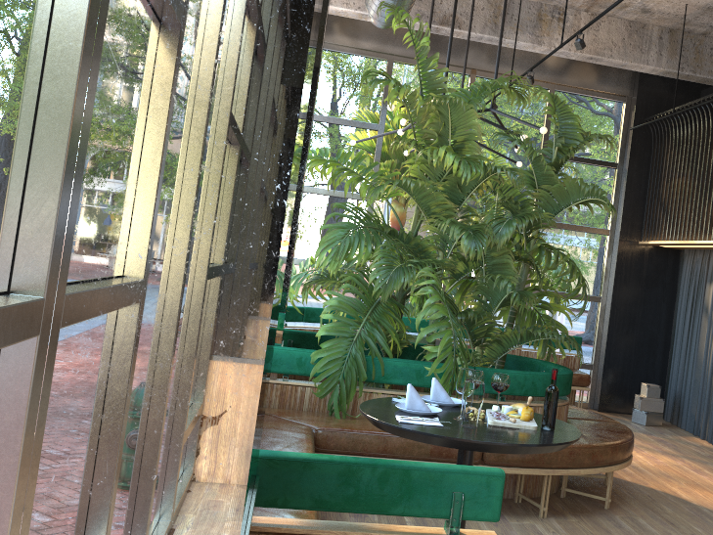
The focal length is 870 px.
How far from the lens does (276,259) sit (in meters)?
1.71

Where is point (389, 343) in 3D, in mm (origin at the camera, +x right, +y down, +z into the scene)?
(258, 578, 6661)

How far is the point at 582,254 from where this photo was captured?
10140mm

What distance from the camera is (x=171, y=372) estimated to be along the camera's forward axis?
1699 mm

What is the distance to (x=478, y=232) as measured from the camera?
608 cm

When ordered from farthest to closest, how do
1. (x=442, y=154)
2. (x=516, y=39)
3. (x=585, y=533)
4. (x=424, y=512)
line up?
(x=516, y=39) > (x=442, y=154) > (x=585, y=533) > (x=424, y=512)

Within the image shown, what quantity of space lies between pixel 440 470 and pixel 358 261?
3037 millimetres

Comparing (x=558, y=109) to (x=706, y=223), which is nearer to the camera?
(x=558, y=109)

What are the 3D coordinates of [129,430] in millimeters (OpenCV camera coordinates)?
(-409, 298, 1697)

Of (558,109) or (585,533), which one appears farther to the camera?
(558,109)

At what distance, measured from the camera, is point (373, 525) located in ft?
9.26

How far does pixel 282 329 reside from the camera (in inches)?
224

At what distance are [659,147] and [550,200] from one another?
13.3 feet

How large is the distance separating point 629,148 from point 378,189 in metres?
5.19

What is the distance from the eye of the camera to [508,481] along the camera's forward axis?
18.8 feet

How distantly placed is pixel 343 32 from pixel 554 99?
12.7ft

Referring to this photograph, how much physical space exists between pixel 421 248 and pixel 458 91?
5.19 ft

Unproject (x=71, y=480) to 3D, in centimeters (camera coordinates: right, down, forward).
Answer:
(-51, 38, 169)

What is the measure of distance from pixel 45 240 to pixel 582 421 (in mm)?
5281

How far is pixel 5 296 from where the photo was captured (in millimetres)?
1552

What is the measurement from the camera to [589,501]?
19.2 ft

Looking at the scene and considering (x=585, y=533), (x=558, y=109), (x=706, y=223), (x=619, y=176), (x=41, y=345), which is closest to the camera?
(x=41, y=345)

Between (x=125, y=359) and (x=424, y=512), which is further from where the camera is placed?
(x=424, y=512)
